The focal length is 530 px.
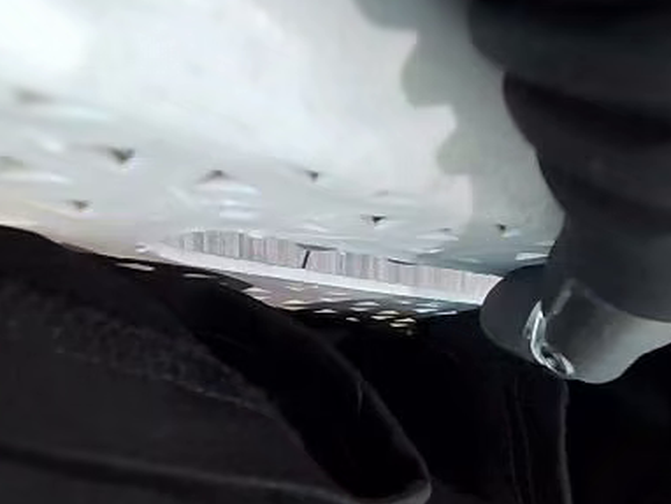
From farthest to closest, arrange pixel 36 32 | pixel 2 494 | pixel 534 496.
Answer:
pixel 534 496
pixel 2 494
pixel 36 32

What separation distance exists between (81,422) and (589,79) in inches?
2.91

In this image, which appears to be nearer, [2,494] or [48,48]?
[48,48]

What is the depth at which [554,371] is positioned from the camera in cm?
9.8

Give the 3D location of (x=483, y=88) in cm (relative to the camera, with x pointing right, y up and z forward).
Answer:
(1.8, 1.9, 6.1)

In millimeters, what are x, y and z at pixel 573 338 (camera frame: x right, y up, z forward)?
(41, -15, 85)

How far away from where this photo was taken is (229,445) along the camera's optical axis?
0.268 ft

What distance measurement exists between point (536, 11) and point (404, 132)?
0.068 feet

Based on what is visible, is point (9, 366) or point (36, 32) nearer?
point (36, 32)

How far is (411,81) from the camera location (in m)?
0.060

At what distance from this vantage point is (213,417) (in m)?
0.083

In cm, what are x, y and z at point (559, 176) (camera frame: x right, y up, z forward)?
(2.8, 0.9, 6.2)

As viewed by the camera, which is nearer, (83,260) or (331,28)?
(331,28)

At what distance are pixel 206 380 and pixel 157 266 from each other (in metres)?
0.025

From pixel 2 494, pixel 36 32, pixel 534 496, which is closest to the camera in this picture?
pixel 36 32

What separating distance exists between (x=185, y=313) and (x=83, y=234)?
0.024 m

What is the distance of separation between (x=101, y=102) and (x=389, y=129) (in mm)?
29

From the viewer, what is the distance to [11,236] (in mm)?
84

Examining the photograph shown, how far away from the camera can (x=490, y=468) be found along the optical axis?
140 mm

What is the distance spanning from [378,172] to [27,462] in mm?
58

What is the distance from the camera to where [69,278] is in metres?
0.084

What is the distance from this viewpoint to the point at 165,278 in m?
0.102

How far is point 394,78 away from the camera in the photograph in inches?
2.33
